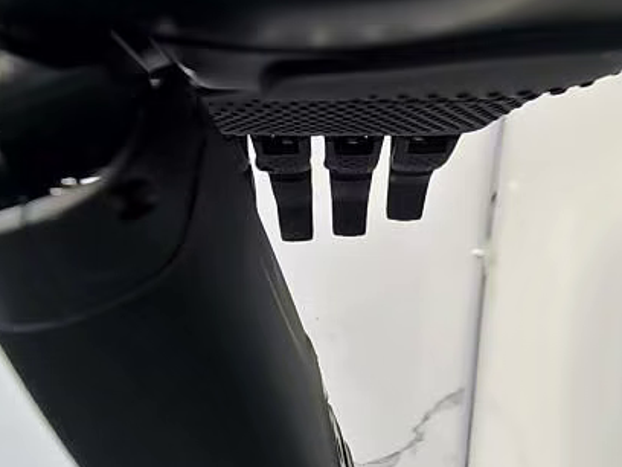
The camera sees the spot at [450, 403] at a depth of 0.425 meters.
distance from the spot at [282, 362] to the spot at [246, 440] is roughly 0.012 meters
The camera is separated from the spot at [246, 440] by 0.069 meters.
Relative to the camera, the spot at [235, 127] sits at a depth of 0.080 meters.
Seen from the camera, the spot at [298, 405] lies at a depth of 0.077 meters.
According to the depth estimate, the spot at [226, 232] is 0.063 meters from the camera.
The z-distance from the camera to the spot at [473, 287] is 0.443 meters.
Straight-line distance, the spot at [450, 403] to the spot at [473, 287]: 0.108 meters.
